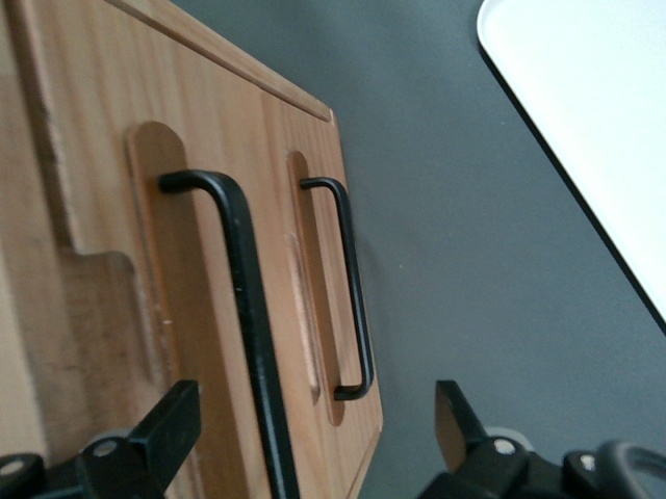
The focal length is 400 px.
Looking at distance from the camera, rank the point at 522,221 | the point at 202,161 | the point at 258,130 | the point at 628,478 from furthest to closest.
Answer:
the point at 522,221 > the point at 258,130 > the point at 202,161 > the point at 628,478

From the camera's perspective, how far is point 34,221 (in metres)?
0.108

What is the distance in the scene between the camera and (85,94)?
126 millimetres

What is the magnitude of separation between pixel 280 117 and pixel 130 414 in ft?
0.671

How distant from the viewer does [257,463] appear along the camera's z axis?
18.1 cm

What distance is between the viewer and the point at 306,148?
311 millimetres

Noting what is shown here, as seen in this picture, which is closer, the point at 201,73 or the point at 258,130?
the point at 201,73

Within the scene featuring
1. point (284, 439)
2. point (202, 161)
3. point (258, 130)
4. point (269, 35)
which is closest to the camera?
point (284, 439)

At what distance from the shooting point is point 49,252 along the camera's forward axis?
11.1 cm

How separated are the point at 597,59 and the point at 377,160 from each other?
0.665 ft

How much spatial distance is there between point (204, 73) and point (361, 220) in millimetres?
247

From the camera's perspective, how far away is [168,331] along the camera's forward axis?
0.472 ft

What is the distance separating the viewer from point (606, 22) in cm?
32.5

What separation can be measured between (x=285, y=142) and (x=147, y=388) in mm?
188

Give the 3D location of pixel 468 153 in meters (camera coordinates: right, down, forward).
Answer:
(0.122, -0.091, 0.374)

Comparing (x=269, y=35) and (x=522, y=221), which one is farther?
(x=269, y=35)

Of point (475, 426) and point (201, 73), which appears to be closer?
point (475, 426)

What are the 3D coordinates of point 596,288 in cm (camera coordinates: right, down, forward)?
(23.3, 3.5, 35.7)

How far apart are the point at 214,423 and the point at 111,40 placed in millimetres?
148

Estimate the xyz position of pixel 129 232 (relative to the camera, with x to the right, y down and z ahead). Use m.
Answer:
(-0.070, -0.006, 0.135)

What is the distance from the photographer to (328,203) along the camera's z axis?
335 mm

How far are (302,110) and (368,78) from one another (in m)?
0.104

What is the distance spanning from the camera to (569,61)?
337 mm
